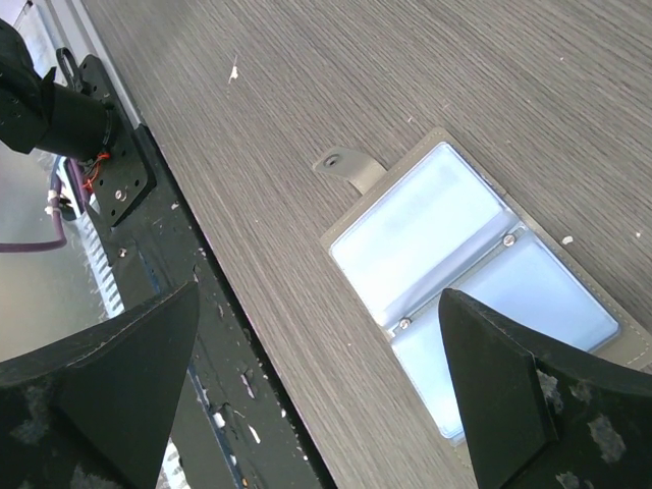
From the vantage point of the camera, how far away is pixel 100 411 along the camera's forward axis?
8.6 cm

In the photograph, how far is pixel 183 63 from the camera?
39.7cm

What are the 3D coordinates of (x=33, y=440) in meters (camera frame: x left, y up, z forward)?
(0.045, -0.030, 0.066)

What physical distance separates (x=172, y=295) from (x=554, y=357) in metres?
0.100

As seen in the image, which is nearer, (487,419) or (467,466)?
(487,419)

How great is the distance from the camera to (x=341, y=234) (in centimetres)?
28.0

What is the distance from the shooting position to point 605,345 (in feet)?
0.602

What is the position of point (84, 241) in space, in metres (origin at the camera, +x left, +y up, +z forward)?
(0.244, 0.003, 0.441)

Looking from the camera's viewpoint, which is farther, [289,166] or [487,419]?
[289,166]

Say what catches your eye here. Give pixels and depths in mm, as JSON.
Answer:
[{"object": "card holder", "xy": [459, 255], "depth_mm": 233}]

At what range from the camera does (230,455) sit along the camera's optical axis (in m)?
0.310

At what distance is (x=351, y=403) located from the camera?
0.877 ft

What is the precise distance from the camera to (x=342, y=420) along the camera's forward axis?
26.9cm

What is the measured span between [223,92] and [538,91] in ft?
0.791

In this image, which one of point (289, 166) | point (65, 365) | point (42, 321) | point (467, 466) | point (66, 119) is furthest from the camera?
point (42, 321)

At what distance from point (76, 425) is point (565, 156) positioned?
23.4 cm

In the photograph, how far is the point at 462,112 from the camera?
25.6cm
